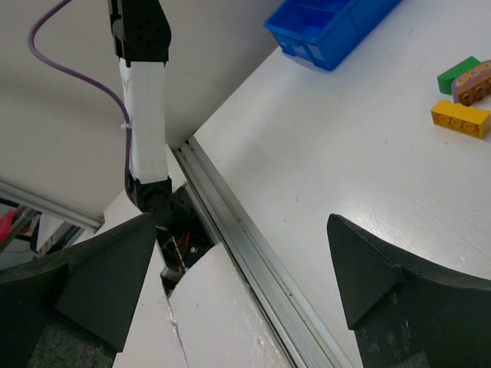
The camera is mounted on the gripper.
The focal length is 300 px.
### What is the separation between the fingertips and the yellow block at pixel (469,120)? Reply in plain English.
About 36 cm.

### Approach-axis distance from fingertips to the green block at pixel (446,78), please. Reply in plain English.
29 cm more.

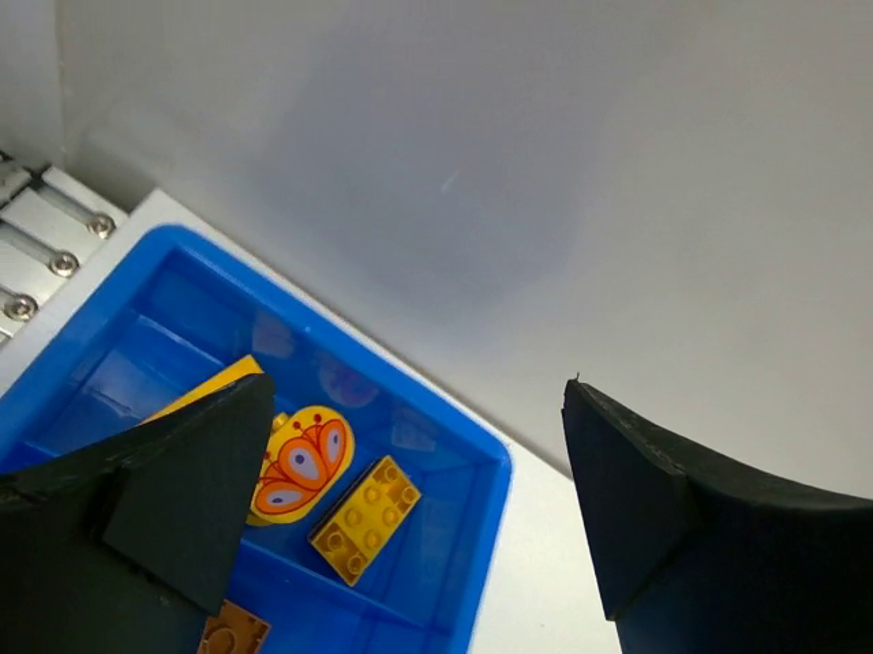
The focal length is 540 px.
### What is the separation between the fingertips and the blue bin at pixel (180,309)? Reply in plain English.
About 15 cm.

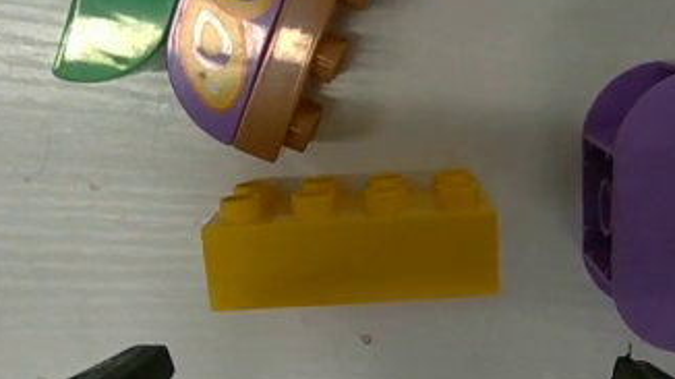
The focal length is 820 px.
### What is the separation between the fingertips and the yellow lego at pixel (324,241)? Reply in plain English.
About 4 cm.

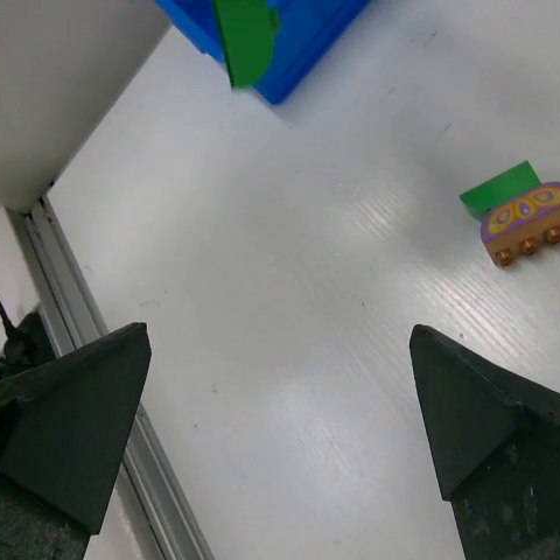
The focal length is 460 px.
### What is the separation between the fingertips and the green block at pixel (508,186)? Reply in plain English.
About 22 cm.

